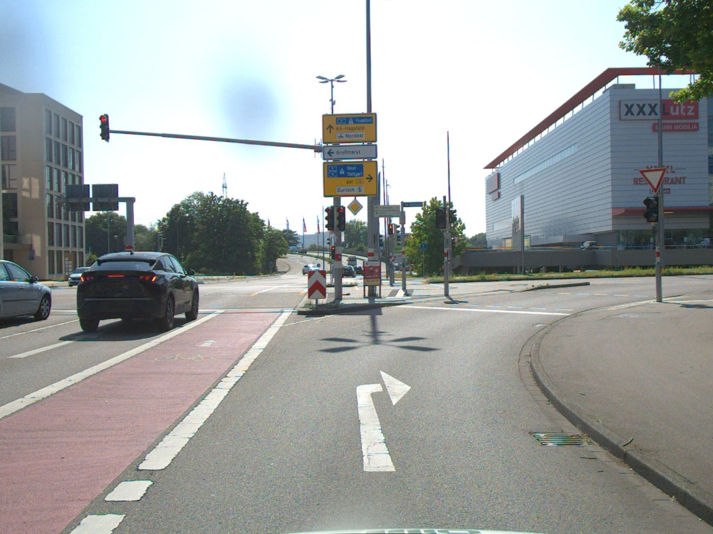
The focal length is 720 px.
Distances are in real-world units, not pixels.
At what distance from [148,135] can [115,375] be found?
17316 millimetres

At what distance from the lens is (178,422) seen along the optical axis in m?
7.19

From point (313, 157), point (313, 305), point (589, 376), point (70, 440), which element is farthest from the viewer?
point (313, 157)

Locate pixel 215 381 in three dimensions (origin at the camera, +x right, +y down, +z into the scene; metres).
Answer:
(-1.85, 1.43, 9.54)

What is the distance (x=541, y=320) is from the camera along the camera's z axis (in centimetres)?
1735

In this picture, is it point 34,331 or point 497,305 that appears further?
point 497,305

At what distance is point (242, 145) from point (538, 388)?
1901cm

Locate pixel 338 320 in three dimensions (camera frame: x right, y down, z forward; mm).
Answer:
(-461, 1286, 18358)

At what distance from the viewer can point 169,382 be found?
9.37 m

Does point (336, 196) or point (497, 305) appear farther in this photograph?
point (336, 196)

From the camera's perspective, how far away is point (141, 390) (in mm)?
8865

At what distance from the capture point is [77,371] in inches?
405

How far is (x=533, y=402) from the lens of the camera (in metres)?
7.99

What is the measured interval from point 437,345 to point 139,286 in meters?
6.33

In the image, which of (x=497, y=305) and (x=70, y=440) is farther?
(x=497, y=305)

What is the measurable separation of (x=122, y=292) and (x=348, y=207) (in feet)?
38.9

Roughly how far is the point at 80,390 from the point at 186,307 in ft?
27.4

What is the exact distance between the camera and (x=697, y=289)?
26.2 metres

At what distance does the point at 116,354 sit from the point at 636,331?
9.35 m

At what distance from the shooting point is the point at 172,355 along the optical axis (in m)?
12.0

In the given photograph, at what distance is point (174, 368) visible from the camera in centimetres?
1065

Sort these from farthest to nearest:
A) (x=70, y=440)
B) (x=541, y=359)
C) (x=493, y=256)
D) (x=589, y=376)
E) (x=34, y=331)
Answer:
1. (x=493, y=256)
2. (x=34, y=331)
3. (x=541, y=359)
4. (x=589, y=376)
5. (x=70, y=440)

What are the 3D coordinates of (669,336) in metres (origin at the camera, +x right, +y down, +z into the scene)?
(5.41, 1.15, 12.27)
